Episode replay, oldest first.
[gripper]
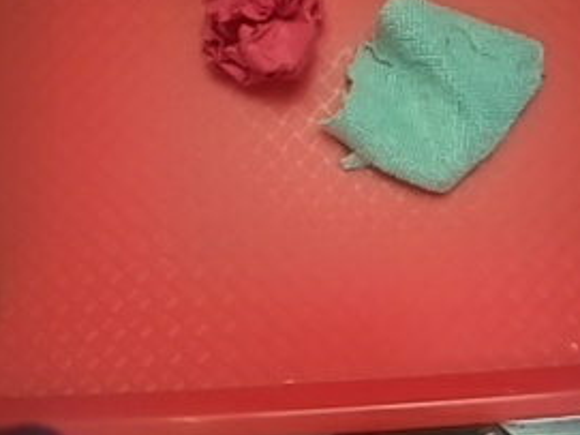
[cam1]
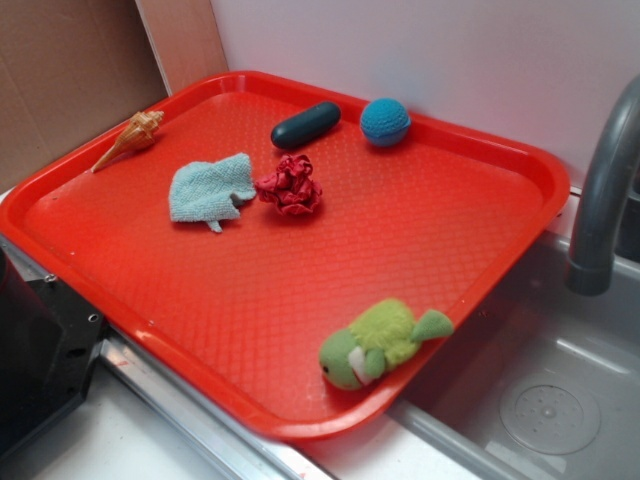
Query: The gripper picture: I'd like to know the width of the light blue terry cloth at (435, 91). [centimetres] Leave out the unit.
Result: 7.2
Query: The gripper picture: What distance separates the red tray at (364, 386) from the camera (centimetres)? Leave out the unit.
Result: 29.1
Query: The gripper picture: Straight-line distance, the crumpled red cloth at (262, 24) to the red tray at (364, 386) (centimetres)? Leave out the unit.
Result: 15.5
